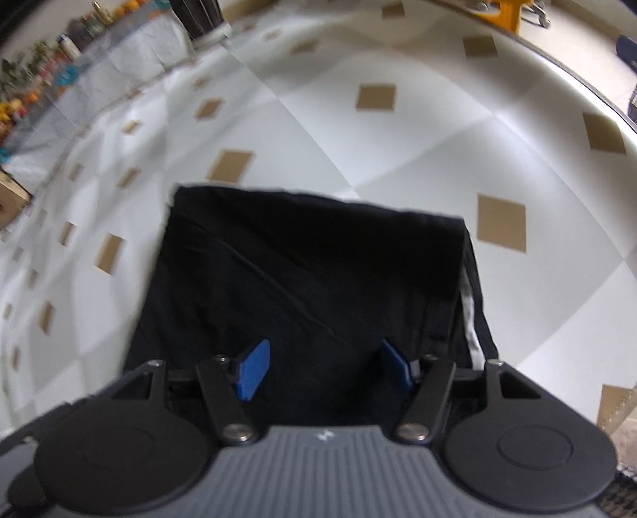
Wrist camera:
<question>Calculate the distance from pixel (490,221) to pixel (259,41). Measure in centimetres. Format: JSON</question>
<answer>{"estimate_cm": 56.4}</answer>
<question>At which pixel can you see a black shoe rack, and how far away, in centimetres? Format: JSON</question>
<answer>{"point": null, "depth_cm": null}</answer>
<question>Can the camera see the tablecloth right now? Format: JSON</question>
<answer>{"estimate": true}</answer>
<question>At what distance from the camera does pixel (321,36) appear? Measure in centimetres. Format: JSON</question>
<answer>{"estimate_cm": 35.2}</answer>
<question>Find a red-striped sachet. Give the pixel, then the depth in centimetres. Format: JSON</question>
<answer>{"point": null, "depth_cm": null}</answer>
